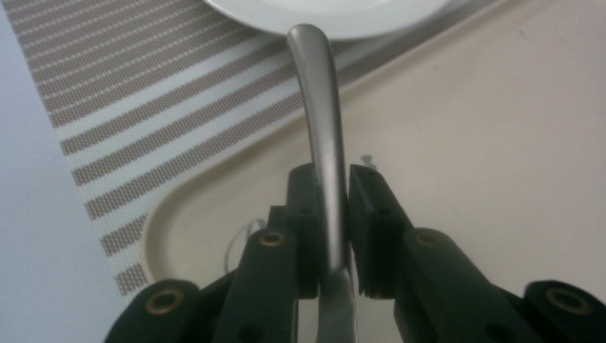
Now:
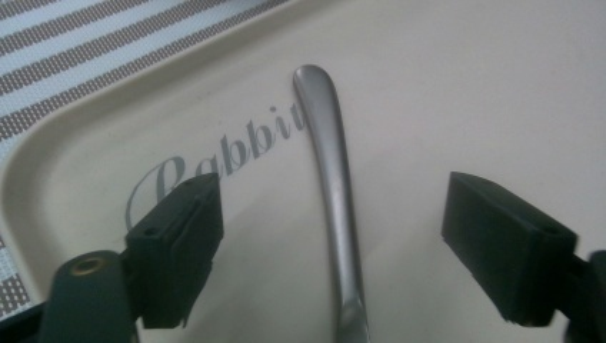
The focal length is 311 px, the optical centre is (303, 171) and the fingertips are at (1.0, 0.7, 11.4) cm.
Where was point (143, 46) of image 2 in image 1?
[225, 121]
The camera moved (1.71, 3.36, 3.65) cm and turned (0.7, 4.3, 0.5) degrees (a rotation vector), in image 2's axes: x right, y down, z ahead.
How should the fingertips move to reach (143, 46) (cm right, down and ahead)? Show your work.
Same point in image 1: (225, 121)
Lens distortion: small
Without the rotation = (225, 121) rotated by (-0.7, -4.3, -0.5) degrees = (199, 125)
Disparity in y = 125 - 46 = 79 px
Pixels from centre = 125 - 171 = -46 px
Depth = (focal length * move down - pixels from centre * move ahead) / disparity = (311 * 3.36 - (-46) * 3.65) / 79 = (1044.96 - (-167.9)) / 79 = 1212.86 / 79 = 15.4 cm
Right of the camera = (x - centre x) * depth / focal length = (143 - 303) * 15.4 / 311 = -7.9 cm
Down from the camera = (y - centre y) * depth / focal length = (46 - 171) * 15.4 / 311 = -6.2 cm
From the fingertips = (right, down, depth) - fingertips = (-7.9, -6.2, 15.4) - (1.0, 0.7, 11.4) = (-8.9, -6.9, 4.0) cm
Would closing now pinch that exact spot? no
